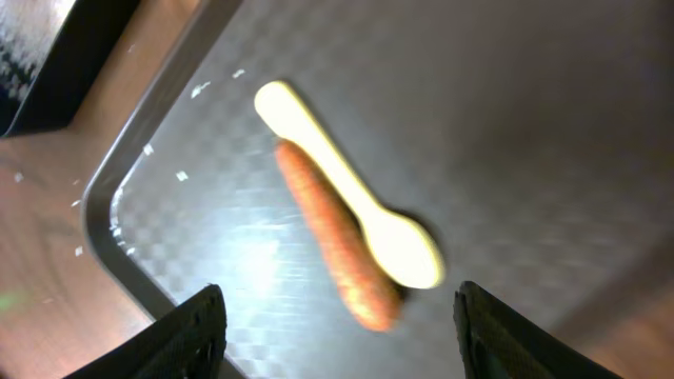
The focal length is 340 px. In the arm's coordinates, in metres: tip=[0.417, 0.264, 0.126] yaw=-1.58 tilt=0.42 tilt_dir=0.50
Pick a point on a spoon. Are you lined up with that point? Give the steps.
Spoon: pixel (401, 243)
Where the gripper would land: (375, 231)
Gap right in the picture ≈ 0.016 m
Gap up in the picture ≈ -0.007 m
Picture right, in the arm's axes = (cos(yaw), sin(yaw)) = (cos(-1.58), sin(-1.58)) = (-0.009, -1.000)
Picture up, in the arm's axes = (-sin(yaw), cos(yaw)) = (1.000, -0.009)
Move = gap right × picture right + gap up × picture up = 0.016 × (-0.009, -1.000) + (-0.007) × (1.000, -0.009) = (-0.007, -0.016) m
New position = tip + move = (0.417, 0.264) + (-0.007, -0.016) = (0.410, 0.248) m
Distance to move = √((-0.007)² + (-0.016)²) = 0.017 m
Lined up (within 0.02 m)? 0.017 < 0.02, so yes
